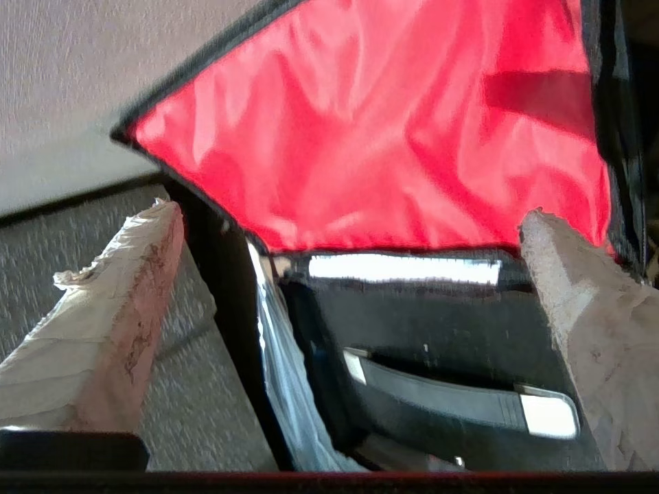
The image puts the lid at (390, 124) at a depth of twenty-five centimetres.
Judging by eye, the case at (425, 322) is thirty-three centimetres from the camera.
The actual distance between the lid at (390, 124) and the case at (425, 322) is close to fifteen centimetres.
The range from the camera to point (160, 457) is sixty-seven centimetres.
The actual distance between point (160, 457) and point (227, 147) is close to fifty-seven centimetres.
